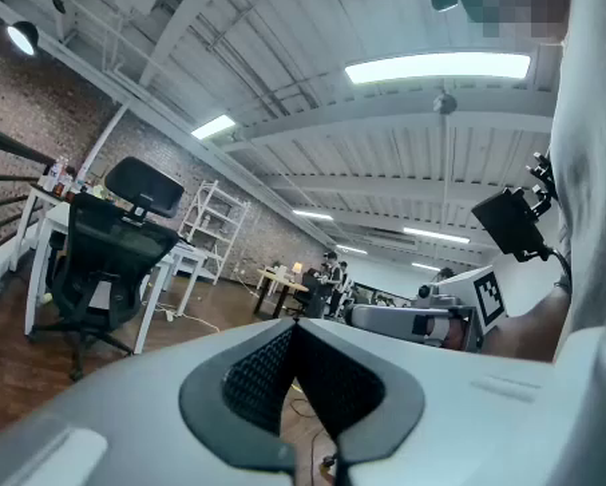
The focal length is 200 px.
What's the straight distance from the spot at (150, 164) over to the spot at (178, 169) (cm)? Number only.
58.4
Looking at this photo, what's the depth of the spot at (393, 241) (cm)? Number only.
493.7
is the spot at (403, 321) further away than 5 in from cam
Yep.
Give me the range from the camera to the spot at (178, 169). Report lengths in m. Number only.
3.534
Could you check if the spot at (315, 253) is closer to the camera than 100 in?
Nope.
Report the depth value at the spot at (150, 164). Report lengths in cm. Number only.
307.2
